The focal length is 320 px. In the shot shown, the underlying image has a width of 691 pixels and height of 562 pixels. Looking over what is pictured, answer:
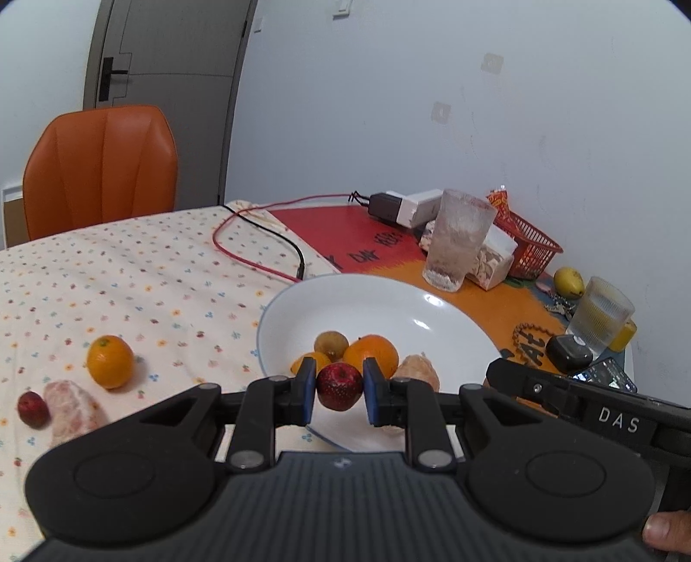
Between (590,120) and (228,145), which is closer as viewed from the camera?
(590,120)

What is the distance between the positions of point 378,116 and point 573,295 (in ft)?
2.507

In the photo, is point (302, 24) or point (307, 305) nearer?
point (307, 305)

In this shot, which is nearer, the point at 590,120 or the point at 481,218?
the point at 481,218

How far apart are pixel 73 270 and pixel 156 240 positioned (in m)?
0.127

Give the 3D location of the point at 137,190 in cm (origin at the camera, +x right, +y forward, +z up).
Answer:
(-57.8, 74.9, 27.9)

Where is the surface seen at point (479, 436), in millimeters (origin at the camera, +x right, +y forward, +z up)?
(36, 73, -39)

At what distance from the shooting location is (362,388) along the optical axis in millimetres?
134

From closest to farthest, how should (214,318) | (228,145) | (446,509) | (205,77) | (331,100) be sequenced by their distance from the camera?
(446,509)
(214,318)
(331,100)
(205,77)
(228,145)

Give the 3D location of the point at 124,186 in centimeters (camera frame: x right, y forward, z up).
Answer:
(-62.3, 73.4, 29.3)

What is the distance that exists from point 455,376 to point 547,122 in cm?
64.5

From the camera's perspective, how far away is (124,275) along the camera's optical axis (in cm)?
30.0

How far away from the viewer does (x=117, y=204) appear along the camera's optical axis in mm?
746

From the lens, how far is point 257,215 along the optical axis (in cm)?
50.2

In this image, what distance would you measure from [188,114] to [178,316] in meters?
1.713

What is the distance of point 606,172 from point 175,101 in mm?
1889

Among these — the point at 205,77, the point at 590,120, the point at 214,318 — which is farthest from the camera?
the point at 205,77

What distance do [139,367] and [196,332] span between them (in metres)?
0.064

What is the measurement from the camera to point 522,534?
0.035 m

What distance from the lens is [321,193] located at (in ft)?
3.912

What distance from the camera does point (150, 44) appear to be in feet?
3.497

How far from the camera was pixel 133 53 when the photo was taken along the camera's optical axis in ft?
3.397

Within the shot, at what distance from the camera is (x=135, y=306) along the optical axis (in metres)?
0.268
